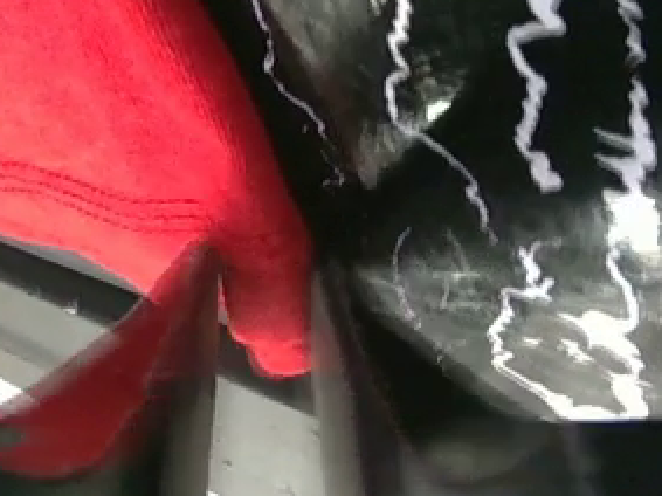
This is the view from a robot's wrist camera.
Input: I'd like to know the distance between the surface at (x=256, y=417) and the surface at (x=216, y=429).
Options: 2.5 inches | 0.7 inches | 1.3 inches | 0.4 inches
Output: 1.3 inches
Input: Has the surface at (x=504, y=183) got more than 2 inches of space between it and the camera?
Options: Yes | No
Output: Yes
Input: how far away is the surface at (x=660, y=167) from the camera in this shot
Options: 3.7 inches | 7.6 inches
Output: 3.7 inches
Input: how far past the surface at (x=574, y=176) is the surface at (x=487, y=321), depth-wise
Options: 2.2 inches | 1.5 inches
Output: 1.5 inches
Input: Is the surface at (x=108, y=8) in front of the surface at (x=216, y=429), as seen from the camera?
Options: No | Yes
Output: Yes
